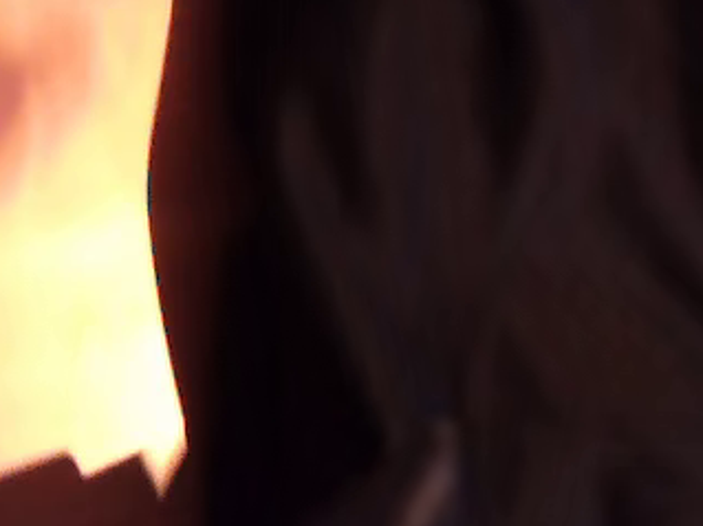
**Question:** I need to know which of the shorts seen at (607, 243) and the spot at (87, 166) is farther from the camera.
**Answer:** That would be the shorts seen at (607, 243).

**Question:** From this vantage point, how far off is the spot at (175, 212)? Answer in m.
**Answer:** It's roughly 0.209 meters from the lens.

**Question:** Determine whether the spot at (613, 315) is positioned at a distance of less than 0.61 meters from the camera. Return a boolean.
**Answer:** True

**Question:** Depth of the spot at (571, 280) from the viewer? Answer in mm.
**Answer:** 244 millimeters from the camera.

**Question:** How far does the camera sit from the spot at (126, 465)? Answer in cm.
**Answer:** Somewhere near 19.7 centimeters.

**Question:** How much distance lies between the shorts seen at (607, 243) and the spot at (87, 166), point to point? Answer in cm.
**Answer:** roughly 12.8 centimeters

